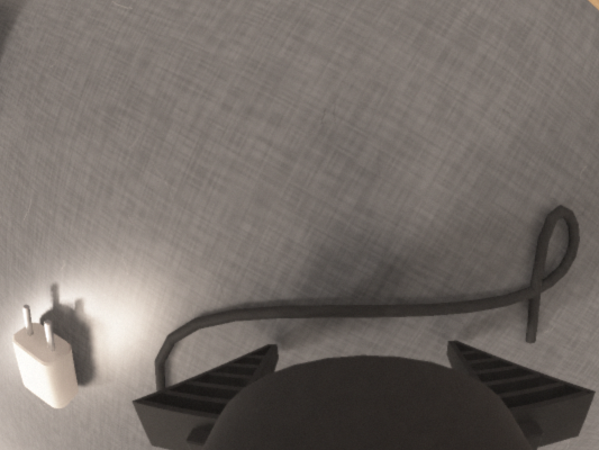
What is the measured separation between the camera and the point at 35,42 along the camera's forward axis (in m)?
0.12

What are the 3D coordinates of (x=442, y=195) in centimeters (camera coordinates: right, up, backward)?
(4.8, 1.0, -10.6)

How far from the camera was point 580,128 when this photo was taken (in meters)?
0.09

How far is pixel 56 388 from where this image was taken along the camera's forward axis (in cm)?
13.3

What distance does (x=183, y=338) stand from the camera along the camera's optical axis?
0.426ft

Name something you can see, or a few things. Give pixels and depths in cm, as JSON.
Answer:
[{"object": "charger", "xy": [45, 362], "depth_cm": 12.7}]

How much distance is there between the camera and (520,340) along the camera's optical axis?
112mm

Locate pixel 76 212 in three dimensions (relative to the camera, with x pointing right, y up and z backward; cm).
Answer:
(-10.2, 0.6, -13.0)

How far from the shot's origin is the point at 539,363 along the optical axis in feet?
0.37

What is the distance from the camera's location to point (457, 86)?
0.10 meters

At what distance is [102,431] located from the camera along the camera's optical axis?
0.16 m
